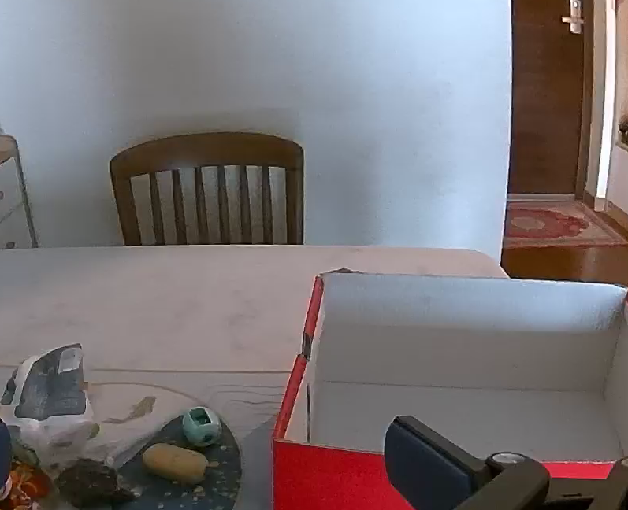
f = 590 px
Question: Please report the distance between the lens and the crinkly white-and-grey plastic pouch at (52,395).
Answer: About 40.4 cm

Question: Which is further into the scene, the spot at pixel (225,46) or the pale counter at (127,301)?
Answer: The spot at pixel (225,46)

Question: In terms of distance to the camera, which is greater: the empty red cardboard box at (343,504) or the spot at pixel (423,103)?
Answer: The spot at pixel (423,103)

Question: What is the distance between the camera and the spot at pixel (623,104)?
Answer: About 276.9 cm

Question: How far does the spot at pixel (113,482) lie from the point of view of this shot?
Answer: About 37.6 cm

Question: distance camera the spot at pixel (11,349)
Answer: About 56.3 cm

Question: how far away is the spot at pixel (376,75) from the camera in this shot
Answer: About 132.8 cm

Question: How much distance separates the camera from the spot at pixel (303,192)?
Answer: About 143.1 cm

